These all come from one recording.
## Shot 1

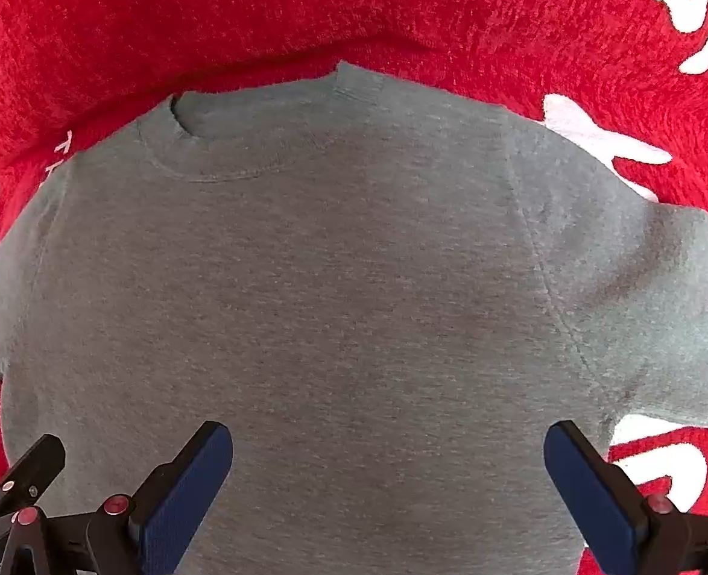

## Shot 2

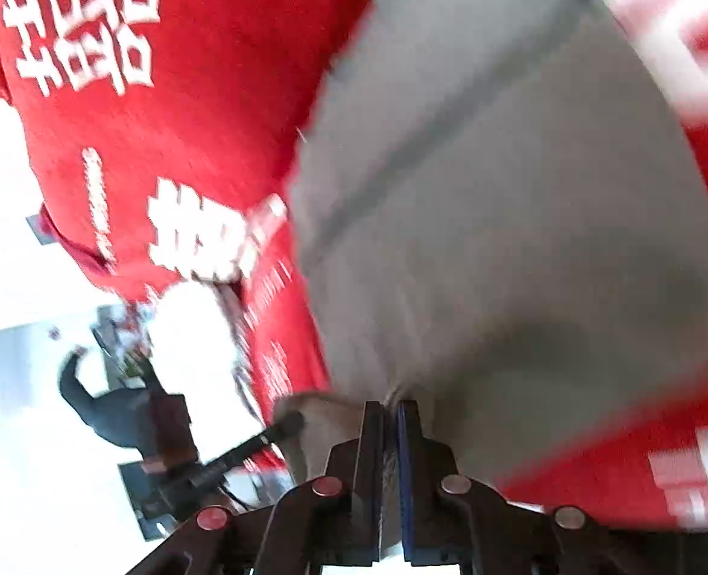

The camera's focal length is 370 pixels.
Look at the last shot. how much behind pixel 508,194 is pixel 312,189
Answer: Close to 10.1 inches.
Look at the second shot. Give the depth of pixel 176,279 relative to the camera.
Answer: 37.8 inches, roughly.
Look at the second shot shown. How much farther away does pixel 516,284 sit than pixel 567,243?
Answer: 1.2 inches.
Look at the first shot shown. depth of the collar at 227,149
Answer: 8.7 inches or so.
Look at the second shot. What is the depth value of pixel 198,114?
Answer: Pixel 198,114 sits about 17.8 inches away.
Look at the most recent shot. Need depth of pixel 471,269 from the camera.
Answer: 8.4 inches.
